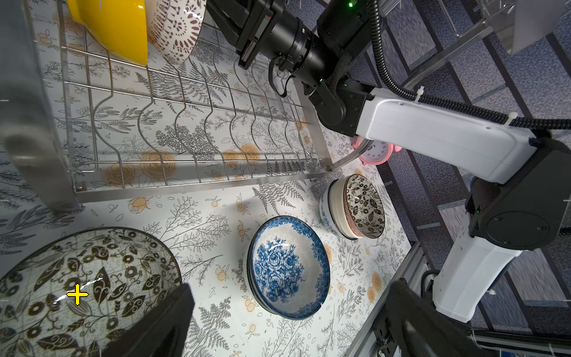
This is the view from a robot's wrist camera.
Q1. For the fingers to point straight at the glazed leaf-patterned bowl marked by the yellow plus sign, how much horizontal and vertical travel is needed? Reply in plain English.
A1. The horizontal and vertical correction to target the glazed leaf-patterned bowl marked by the yellow plus sign is 0.191 m to the left and 0.083 m down.

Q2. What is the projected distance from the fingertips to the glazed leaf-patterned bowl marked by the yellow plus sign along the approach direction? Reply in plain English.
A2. Moving straight along its axis, the tool tip reaches the level of the glazed leaf-patterned bowl marked by the yellow plus sign after 0.055 m.

